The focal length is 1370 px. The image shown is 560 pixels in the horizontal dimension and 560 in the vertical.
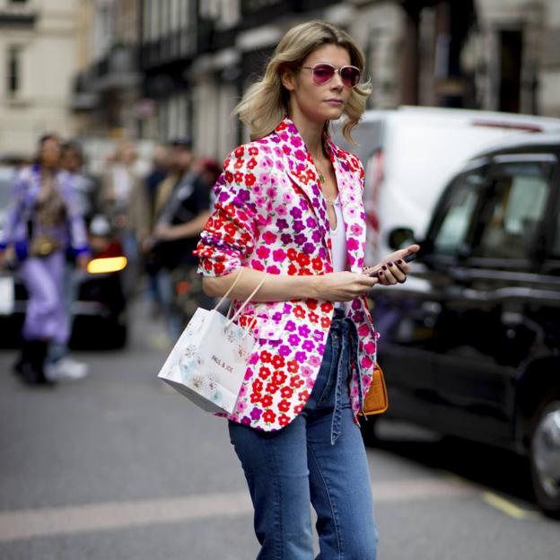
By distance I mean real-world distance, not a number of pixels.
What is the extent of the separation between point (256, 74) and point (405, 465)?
4.01m

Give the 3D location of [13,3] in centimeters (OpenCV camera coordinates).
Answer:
(-1249, -1295, 6400)

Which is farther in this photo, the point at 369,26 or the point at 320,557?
the point at 369,26

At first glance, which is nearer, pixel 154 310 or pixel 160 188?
pixel 160 188

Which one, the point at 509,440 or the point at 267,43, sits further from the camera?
the point at 267,43

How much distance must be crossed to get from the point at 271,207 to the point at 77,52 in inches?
2362

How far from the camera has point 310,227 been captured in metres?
3.54

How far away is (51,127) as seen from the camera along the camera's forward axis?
62188 millimetres

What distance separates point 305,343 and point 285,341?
0.05 meters

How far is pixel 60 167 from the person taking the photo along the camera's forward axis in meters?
10.7

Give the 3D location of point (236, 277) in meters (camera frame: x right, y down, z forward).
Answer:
(-0.11, -0.01, 3.50)

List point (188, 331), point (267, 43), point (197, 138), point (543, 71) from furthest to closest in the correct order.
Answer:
1. point (197, 138)
2. point (267, 43)
3. point (543, 71)
4. point (188, 331)

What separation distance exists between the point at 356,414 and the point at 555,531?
2.80m

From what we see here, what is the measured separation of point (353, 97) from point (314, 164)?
0.26 m

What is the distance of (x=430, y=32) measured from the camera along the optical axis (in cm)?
2142

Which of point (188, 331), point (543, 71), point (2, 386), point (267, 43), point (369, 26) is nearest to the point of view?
point (188, 331)

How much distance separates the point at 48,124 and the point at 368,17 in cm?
4038

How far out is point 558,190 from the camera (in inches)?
267

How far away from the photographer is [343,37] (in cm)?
368

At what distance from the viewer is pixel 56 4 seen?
204ft

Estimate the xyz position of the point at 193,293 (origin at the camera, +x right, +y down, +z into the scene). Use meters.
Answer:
(-0.71, 0.11, 11.16)

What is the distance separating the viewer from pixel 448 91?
20.3 m

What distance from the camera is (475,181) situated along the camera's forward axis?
7.66 m
